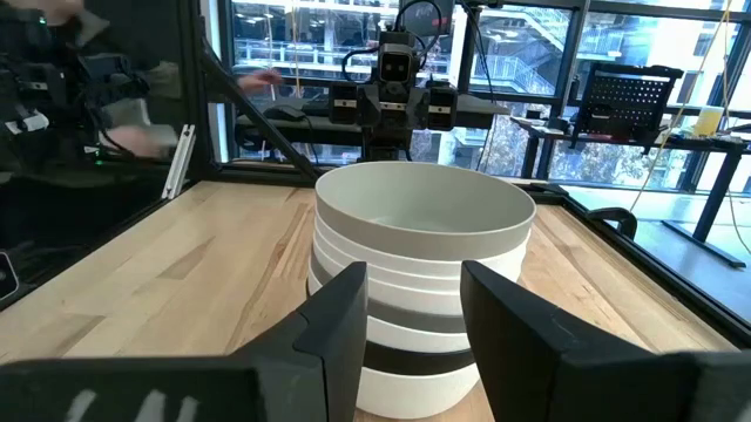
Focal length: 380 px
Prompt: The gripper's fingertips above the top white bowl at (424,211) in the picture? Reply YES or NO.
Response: NO

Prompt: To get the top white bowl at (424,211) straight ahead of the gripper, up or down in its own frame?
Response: down

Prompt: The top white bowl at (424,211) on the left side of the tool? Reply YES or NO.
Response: NO

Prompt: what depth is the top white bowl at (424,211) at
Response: 343 mm

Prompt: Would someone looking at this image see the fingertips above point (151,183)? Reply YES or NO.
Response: NO

